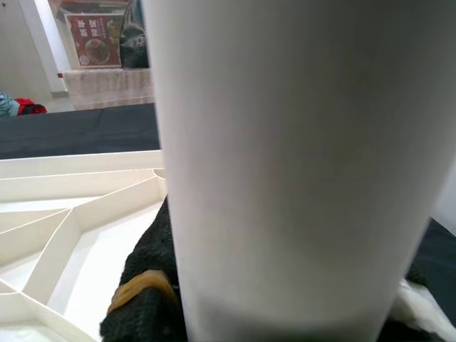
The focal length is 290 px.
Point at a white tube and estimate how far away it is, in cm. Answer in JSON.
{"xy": [308, 117], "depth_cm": 4.2}
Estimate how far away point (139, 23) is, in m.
0.927
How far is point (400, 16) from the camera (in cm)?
3.8
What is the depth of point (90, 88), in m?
0.978
